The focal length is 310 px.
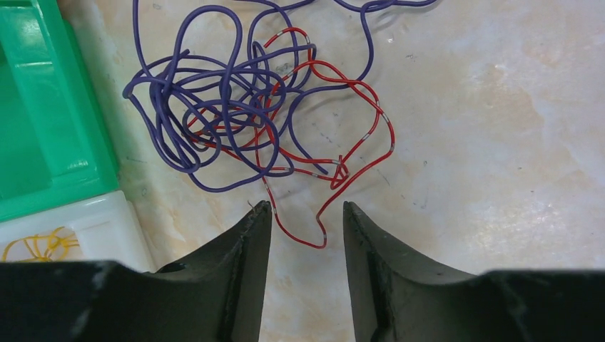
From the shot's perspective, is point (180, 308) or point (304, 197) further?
point (304, 197)

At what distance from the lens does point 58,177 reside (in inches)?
6.41

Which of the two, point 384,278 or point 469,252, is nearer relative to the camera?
point 384,278

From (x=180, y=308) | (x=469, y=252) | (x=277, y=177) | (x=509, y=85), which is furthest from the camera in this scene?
(x=277, y=177)

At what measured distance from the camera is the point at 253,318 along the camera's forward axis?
96 mm

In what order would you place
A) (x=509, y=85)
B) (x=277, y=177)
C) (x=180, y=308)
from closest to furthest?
(x=180, y=308) < (x=509, y=85) < (x=277, y=177)

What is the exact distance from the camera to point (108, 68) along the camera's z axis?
0.195 metres

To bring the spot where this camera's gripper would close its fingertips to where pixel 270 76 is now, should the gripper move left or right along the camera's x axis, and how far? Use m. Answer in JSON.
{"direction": "left", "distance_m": 0.019}

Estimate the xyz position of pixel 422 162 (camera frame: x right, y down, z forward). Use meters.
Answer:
(0.054, -0.004, 0.144)

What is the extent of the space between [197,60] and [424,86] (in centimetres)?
12.1

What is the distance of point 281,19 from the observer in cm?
15.1

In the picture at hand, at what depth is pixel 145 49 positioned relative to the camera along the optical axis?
18.2 cm

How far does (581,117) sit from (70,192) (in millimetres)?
242

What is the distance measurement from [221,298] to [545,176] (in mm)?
137

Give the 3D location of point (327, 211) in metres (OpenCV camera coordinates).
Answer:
(0.010, 0.022, 0.166)

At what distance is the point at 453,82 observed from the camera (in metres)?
0.132

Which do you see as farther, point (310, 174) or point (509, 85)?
point (310, 174)

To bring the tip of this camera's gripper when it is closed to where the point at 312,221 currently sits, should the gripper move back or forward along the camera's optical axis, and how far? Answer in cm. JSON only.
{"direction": "forward", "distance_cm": 2.1}

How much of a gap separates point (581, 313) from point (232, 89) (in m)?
0.161

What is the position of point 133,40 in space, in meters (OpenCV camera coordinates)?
(-0.105, -0.078, 0.184)

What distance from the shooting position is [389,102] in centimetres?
14.3

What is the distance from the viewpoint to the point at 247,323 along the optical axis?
87 mm

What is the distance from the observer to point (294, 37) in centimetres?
14.9

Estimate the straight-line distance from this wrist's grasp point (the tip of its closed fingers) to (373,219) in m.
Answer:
0.035

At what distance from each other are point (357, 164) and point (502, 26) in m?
0.083

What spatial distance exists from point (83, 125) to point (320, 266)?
0.154m

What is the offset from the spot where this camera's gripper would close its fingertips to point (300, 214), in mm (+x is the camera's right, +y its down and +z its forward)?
(-4, 5, 23)
